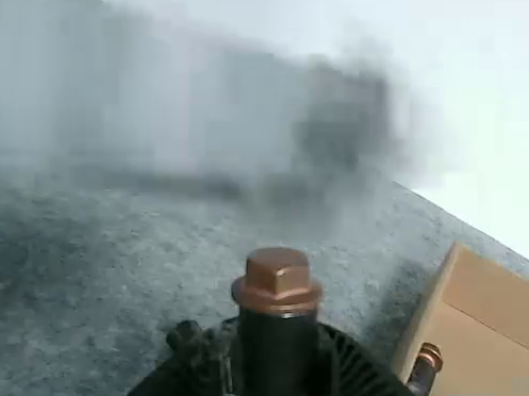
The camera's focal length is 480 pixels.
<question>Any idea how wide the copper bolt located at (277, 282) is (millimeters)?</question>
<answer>about 17 mm</answer>
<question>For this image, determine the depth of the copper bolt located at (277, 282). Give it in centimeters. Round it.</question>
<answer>about 10 cm</answer>
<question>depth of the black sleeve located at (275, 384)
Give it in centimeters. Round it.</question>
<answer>about 11 cm</answer>
